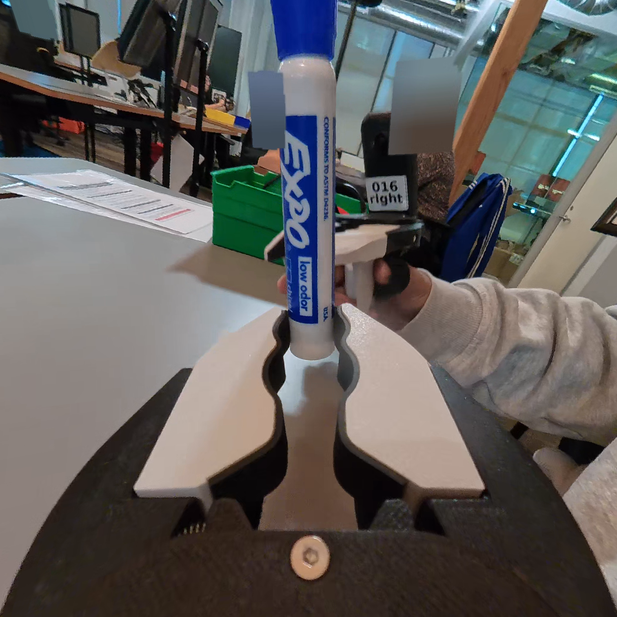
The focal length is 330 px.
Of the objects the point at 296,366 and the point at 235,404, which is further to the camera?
the point at 296,366

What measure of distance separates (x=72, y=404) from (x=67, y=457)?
41mm

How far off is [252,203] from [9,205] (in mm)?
313

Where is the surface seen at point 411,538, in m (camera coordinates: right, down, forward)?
(0.016, 0.036, 0.049)

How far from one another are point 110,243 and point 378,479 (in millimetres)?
470

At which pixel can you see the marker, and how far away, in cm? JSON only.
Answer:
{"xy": [309, 213], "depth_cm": 10.6}

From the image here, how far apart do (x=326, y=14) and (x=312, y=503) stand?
0.718ft

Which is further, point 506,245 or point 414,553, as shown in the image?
point 506,245

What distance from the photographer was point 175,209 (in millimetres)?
629

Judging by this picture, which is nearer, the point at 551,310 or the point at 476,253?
the point at 551,310

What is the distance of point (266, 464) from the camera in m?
0.068

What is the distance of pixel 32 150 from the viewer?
2.430 metres

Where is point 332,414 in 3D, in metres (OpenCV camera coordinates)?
(0.020, 0.089, 0.264)

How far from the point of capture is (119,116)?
2.371m

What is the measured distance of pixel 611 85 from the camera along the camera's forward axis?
4.087 metres

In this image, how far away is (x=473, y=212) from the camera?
1922 mm

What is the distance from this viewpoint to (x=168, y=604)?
0.139ft

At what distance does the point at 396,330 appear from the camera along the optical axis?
1.061 feet

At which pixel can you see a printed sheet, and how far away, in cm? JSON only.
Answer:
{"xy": [115, 200], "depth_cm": 57.8}
